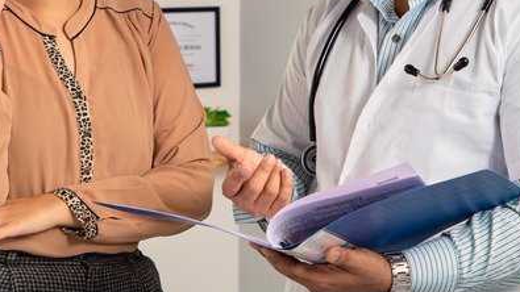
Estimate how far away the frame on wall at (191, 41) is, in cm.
395.5
